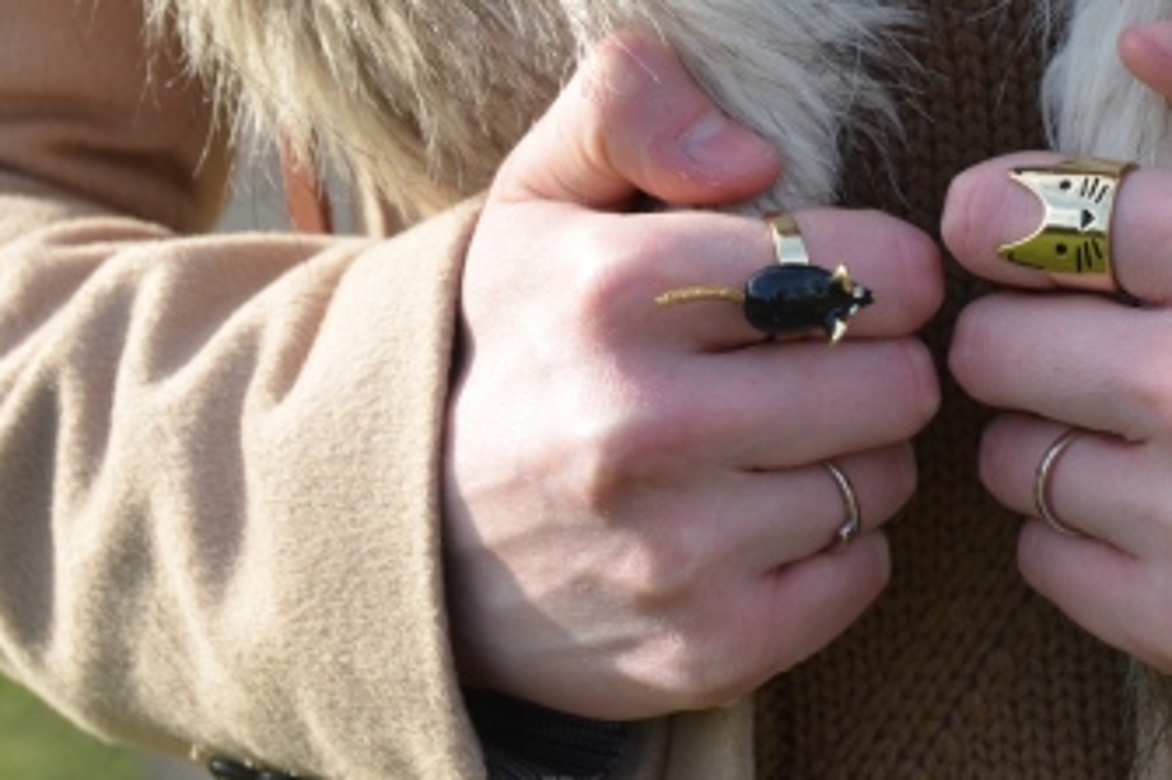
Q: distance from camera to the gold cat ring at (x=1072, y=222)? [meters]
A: 0.489
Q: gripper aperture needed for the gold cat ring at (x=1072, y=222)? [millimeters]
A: 19
